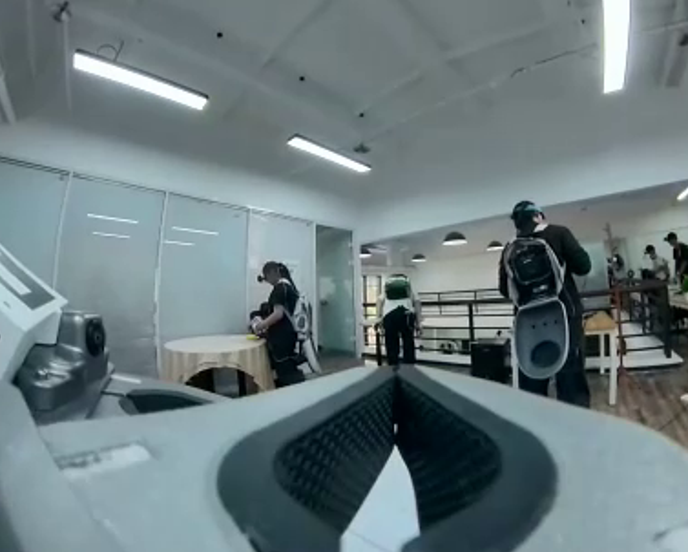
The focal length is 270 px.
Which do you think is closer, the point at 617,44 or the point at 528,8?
the point at 617,44

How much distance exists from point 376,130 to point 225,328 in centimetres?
343.7

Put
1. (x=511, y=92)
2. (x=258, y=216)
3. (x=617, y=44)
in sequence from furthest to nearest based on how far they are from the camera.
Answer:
(x=258, y=216)
(x=511, y=92)
(x=617, y=44)

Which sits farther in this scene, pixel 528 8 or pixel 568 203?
pixel 568 203

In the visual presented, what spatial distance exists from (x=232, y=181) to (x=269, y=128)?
3.117 ft

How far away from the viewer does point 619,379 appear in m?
1.975

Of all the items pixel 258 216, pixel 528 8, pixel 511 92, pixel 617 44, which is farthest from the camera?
pixel 258 216

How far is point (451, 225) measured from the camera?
12.357ft

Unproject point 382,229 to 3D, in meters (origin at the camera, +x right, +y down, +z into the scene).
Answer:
(0.649, -0.793, 4.648)

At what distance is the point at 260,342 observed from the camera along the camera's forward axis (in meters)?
2.826

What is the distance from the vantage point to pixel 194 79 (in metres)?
2.637

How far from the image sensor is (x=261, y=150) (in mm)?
3796

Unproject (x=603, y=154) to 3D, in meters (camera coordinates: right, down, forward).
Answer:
(3.081, -1.377, 2.195)

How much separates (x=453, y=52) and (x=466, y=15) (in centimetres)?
47.3

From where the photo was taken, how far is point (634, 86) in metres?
1.714

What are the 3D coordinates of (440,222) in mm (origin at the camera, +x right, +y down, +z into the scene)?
(1429, -785, 3855)

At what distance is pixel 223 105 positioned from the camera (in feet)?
10.150

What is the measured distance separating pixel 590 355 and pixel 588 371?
317 mm

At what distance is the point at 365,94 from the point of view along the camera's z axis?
9.785 ft

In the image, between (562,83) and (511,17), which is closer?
(511,17)

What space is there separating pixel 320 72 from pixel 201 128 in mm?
1733

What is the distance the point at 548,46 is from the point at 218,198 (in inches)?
167.20

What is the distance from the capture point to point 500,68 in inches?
87.16
